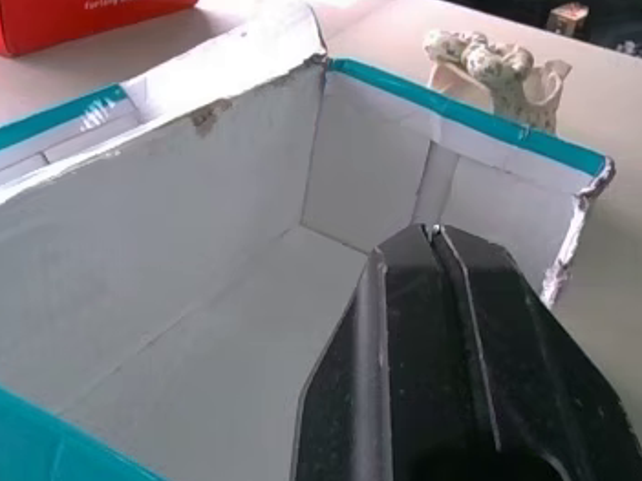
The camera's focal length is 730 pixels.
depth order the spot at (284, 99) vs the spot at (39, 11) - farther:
the spot at (39, 11)
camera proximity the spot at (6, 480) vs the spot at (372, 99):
the spot at (6, 480)
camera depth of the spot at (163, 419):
23.8cm
